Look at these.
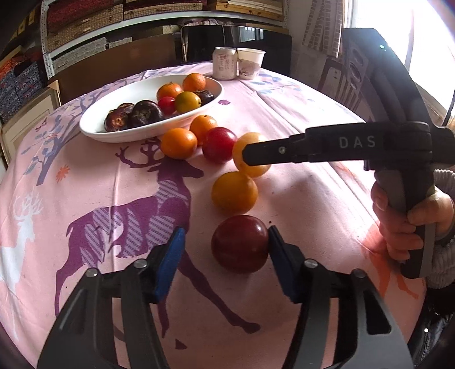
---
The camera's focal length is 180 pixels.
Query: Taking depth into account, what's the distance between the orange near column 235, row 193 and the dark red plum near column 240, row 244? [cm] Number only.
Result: 4.3
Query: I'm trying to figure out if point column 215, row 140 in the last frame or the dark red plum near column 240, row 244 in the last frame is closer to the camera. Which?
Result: dark red plum near column 240, row 244 in the last frame
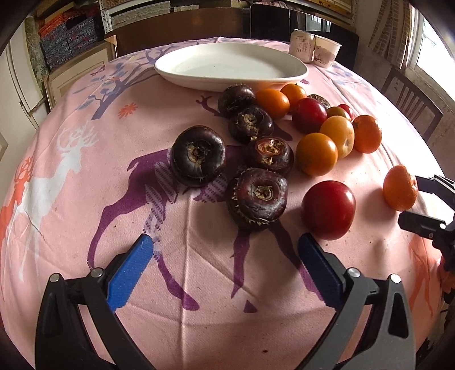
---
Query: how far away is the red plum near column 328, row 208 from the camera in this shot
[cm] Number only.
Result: 9.2
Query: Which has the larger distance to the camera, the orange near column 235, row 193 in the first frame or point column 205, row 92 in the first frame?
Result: point column 205, row 92 in the first frame
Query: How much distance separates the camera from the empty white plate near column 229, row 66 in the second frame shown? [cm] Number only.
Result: 26.5
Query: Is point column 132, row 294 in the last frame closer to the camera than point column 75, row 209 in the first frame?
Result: Yes.
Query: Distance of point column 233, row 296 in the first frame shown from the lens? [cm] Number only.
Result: 10.5
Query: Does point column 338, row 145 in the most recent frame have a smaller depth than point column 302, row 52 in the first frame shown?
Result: Yes.
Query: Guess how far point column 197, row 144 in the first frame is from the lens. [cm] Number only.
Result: 19.9
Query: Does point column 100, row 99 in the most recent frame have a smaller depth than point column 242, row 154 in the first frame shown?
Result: No.
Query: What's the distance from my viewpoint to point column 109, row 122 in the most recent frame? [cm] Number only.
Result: 18.9
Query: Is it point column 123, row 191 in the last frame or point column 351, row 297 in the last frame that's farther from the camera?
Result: point column 123, row 191 in the last frame
